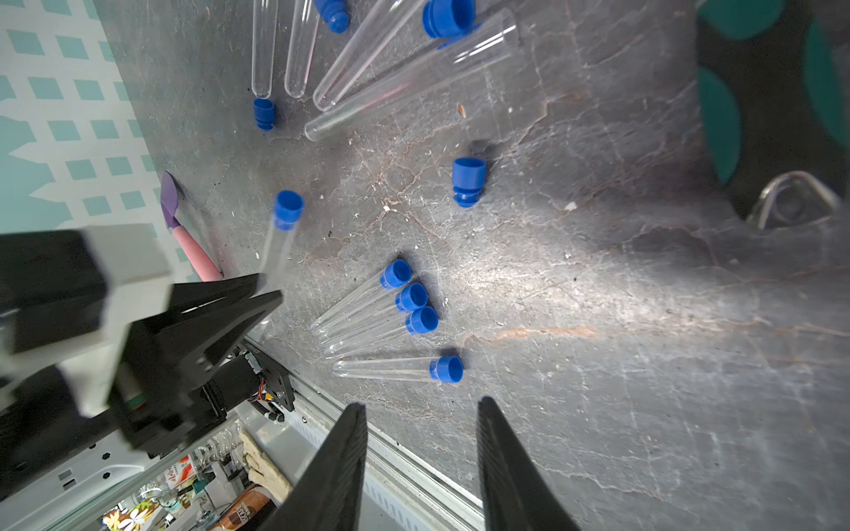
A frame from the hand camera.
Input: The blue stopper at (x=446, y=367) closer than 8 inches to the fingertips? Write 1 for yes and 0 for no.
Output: 1
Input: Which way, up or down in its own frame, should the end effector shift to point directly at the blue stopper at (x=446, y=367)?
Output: Down.
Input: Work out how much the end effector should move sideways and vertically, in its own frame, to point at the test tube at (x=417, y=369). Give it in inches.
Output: Left by 0.1 inches / down by 3.5 inches.
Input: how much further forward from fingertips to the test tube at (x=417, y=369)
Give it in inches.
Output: 4.3 inches.
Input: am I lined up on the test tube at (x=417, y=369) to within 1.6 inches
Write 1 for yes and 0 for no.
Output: 0
